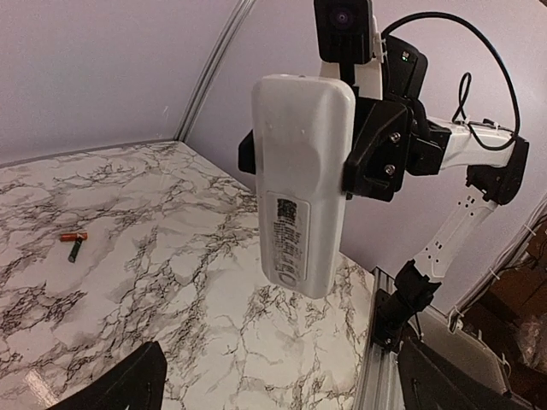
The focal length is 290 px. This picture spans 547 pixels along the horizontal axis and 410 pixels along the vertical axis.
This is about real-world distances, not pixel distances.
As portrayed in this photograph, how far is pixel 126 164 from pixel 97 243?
0.894 ft

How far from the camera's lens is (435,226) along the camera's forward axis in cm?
69.4

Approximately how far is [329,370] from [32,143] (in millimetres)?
695

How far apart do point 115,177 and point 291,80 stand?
53.7 cm

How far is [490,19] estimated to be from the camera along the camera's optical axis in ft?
1.602

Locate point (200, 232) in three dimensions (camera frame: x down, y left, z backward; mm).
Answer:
(41, 147, -529)

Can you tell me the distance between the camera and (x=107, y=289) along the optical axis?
1.059ft

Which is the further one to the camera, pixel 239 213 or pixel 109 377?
pixel 239 213

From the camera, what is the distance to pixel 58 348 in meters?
0.223

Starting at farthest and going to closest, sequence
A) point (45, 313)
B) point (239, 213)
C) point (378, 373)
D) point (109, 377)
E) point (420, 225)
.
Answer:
point (420, 225)
point (239, 213)
point (378, 373)
point (45, 313)
point (109, 377)

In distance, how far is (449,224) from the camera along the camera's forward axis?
46.4 centimetres

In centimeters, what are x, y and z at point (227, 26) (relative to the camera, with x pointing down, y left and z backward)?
(-55.4, 15.3, -73.5)

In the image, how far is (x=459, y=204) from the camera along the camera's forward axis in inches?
18.09

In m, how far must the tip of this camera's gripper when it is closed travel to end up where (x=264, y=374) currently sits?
0.296

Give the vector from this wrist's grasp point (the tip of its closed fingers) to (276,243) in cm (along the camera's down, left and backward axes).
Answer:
(-3.5, 0.2, -6.8)

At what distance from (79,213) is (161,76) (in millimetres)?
445

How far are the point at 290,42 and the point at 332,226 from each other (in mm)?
743

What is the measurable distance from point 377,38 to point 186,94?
0.758m

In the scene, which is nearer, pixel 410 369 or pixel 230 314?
pixel 410 369

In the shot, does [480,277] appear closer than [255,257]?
No

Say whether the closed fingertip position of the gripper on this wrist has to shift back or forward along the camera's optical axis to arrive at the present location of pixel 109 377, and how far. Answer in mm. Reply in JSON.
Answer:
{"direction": "back", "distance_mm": 29}

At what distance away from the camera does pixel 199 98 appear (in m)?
0.836

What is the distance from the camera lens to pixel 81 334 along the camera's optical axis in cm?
25.3

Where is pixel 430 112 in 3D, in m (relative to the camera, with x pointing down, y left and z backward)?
(-0.244, -0.374, -0.618)

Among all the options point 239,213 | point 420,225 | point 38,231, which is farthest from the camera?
point 420,225

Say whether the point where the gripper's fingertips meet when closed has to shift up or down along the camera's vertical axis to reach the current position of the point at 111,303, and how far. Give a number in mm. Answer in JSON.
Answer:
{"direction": "down", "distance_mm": 64}

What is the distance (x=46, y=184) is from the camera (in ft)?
1.305
